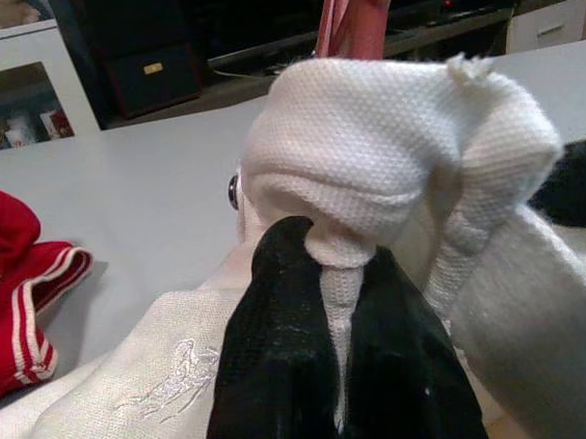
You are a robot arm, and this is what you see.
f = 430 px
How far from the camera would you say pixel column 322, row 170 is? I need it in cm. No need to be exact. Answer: 6 cm.
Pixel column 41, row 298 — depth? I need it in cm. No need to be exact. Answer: 26 cm.
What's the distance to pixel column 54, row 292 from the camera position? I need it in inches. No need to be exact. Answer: 11 in.
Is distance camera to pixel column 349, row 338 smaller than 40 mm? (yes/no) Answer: No.
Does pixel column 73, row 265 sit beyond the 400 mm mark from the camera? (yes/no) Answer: No.
